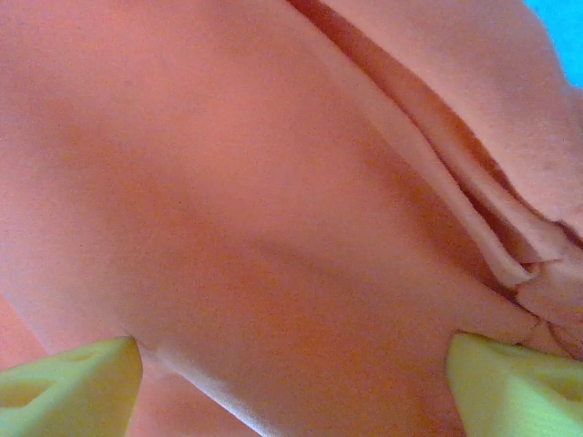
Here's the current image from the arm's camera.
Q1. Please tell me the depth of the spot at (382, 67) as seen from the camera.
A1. 3.6 in

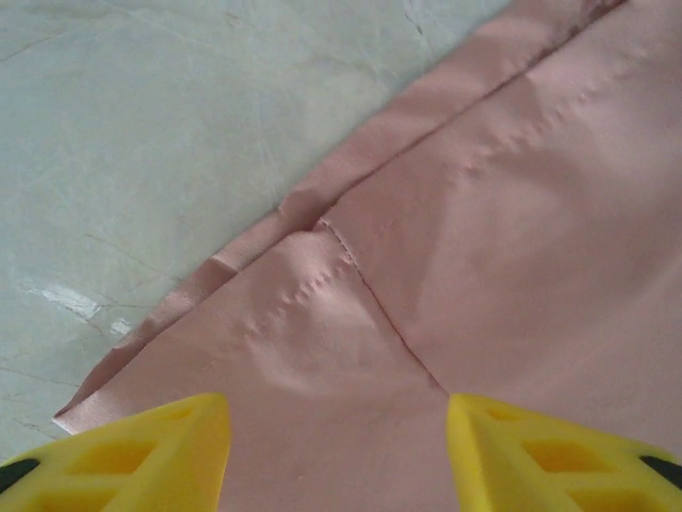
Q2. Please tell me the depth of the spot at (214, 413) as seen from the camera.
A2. 3.3 in

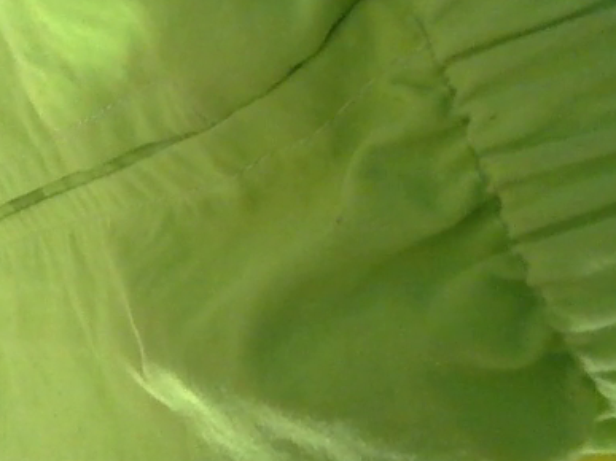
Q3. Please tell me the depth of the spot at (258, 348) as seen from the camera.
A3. 3.5 in

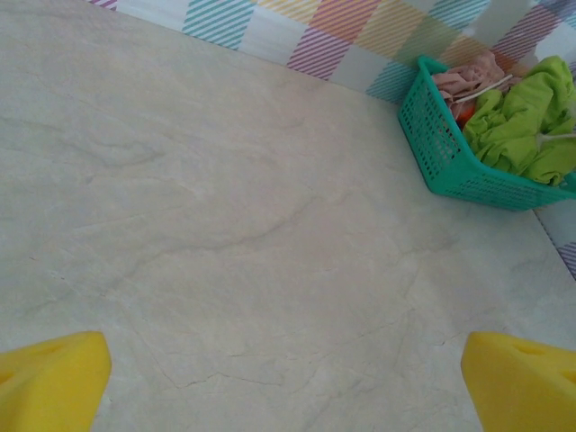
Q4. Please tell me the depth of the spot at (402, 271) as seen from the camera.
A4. 18.4 in

